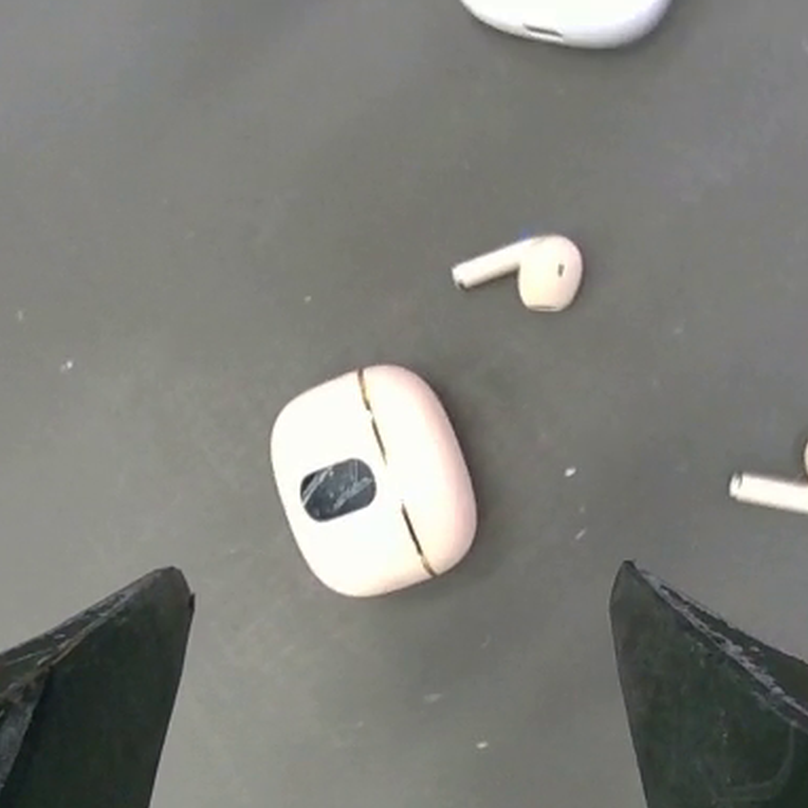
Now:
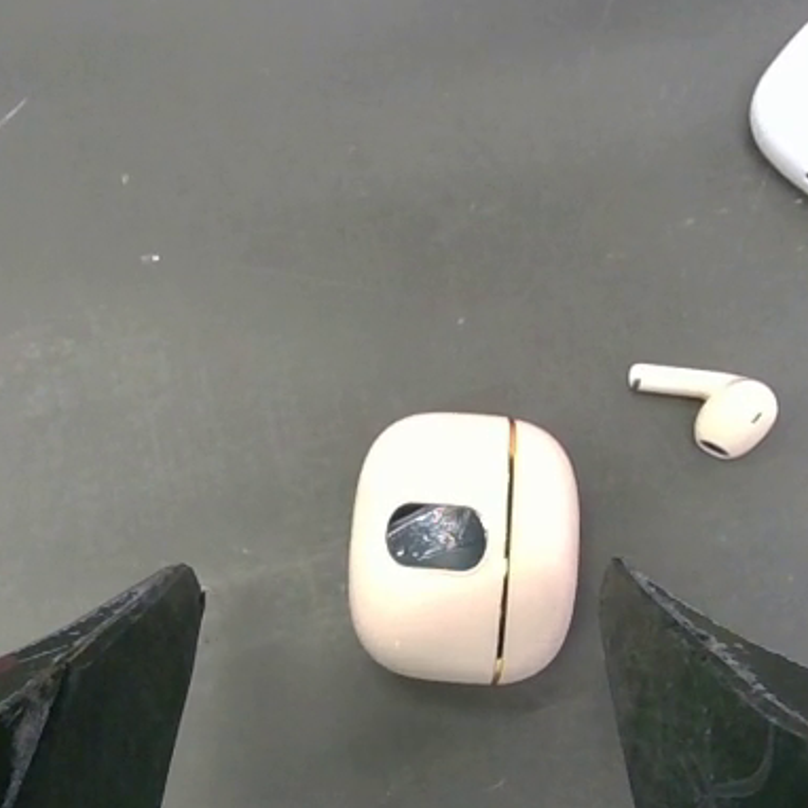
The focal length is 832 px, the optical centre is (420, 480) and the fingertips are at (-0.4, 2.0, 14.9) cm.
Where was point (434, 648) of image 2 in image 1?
[373, 569]
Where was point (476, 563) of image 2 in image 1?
[374, 496]
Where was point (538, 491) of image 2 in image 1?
[399, 421]
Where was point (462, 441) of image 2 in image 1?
[327, 407]
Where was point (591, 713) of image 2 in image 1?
[535, 562]
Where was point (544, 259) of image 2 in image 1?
[349, 213]
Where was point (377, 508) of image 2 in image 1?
[288, 488]
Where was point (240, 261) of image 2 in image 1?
[129, 333]
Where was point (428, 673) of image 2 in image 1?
[379, 589]
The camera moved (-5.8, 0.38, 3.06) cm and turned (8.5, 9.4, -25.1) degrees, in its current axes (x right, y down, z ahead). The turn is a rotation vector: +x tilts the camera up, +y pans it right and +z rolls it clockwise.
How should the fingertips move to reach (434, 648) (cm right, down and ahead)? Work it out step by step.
In image 1: (373, 569)
Lens distortion: small
Corrected for the turn = (373, 569) rotated by (-8.5, -9.4, 25.1) degrees = (172, 636)
Disparity in x = 172 - 434 = -262 px
Pixels from centre = 172 - 420 = -248 px
Depth = (focal length * move right - pixels from centre * move ahead) / disparity = (832 * (-5.8) - (-248) * 3.06) / (-262) = (-4825.6 - (-758.88)) / (-262) = -4066.72 / (-262) = 15.5 cm
Right of the camera = (x - centre x) * depth / focal length = (434 - 420) * 15.5 / 832 = 0.3 cm
Down from the camera = (y - centre y) * depth / focal length = (648 - 480) * 15.5 / 832 = 3.1 cm
Offset = (right, down, depth) - fingertips = (0.3, 3.1, 15.5) - (-0.4, 2.0, 14.9) = (0.7, 1.1, 0.6) cm
Between the fingers? maybe
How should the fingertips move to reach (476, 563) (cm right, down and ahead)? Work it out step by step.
In image 1: (374, 496)
Lens distortion: small
Corrected for the turn = (374, 496) rotated by (-8.5, -9.4, 25.1) degrees = (208, 567)
Disparity in x = 208 - 476 = -268 px
Pixels from centre = 208 - 420 = -212 px
Depth = (focal length * move right - pixels from centre * move ahead) / disparity = (832 * (-5.8) - (-212) * 3.06) / (-268) = (-4825.6 - (-648.72)) / (-268) = -4176.88 / (-268) = 15.6 cm
Right of the camera = (x - centre x) * depth / focal length = (476 - 420) * 15.6 / 832 = 1.1 cm
Down from the camera = (y - centre y) * depth / focal length = (563 - 480) * 15.6 / 832 = 1.6 cm
Offset = (right, down, depth) - fingertips = (1.1, 1.6, 15.6) - (-0.4, 2.0, 14.9) = (1.5, -0.4, 0.7) cm
Between the fingers? maybe
